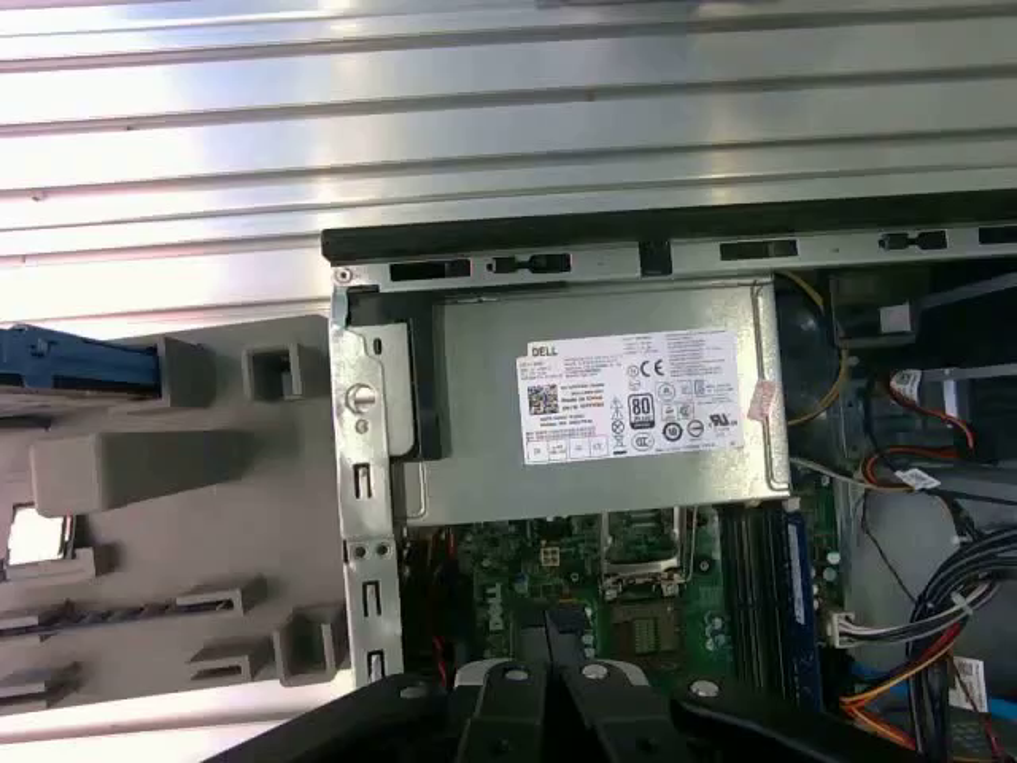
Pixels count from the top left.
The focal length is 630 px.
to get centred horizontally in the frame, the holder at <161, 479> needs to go right.
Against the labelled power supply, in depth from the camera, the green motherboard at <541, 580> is farther.
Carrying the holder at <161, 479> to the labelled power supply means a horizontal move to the right in the frame.
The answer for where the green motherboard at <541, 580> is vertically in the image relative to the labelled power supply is down.
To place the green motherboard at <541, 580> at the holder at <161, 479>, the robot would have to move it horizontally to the left in the image.
